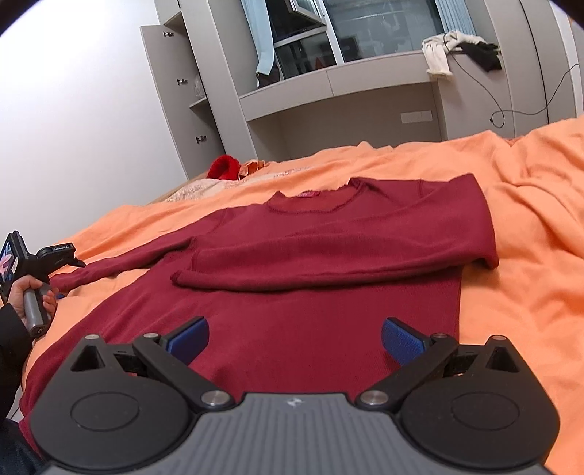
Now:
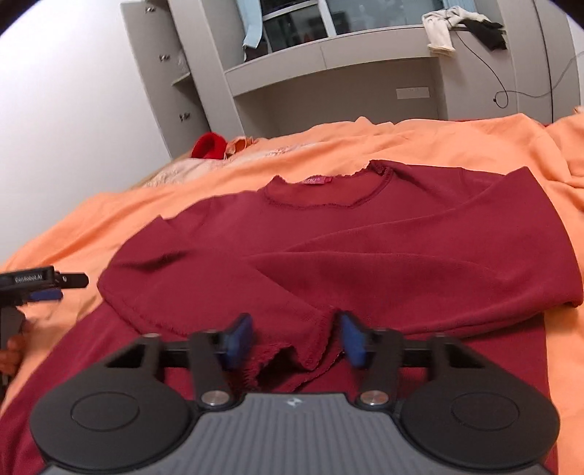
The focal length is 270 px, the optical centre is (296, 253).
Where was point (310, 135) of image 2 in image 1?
[316, 158]
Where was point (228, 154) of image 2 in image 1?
[241, 176]
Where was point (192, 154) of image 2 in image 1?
[208, 175]
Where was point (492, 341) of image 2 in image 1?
[410, 285]
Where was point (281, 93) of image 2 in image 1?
[292, 119]
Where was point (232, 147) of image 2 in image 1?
[245, 169]
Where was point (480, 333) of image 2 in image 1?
[401, 280]
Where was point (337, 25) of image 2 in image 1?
[345, 51]
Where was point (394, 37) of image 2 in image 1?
[395, 64]
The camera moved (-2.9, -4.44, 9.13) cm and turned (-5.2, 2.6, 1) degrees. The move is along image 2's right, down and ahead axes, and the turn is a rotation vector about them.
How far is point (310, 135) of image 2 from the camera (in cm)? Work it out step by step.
In image 1: (316, 158)
Lens distortion: too large to triangulate
Estimated depth ~ 101.3 cm
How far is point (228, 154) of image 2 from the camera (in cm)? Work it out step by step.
In image 1: (241, 176)
Lens distortion: too large to triangulate
Estimated depth ~ 121.5 cm
